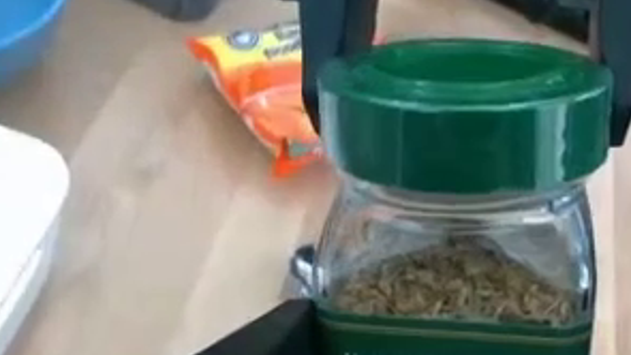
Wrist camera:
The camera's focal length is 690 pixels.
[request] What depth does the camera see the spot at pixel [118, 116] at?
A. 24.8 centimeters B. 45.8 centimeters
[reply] B
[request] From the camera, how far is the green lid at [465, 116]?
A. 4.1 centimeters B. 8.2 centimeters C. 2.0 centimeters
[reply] B
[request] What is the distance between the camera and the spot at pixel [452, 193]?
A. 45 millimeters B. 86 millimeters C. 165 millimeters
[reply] B
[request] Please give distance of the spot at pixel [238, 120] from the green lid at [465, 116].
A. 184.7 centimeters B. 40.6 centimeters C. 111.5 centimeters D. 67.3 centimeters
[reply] B
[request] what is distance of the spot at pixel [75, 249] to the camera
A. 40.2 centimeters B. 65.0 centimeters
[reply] A
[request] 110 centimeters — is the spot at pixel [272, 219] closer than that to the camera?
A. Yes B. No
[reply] A
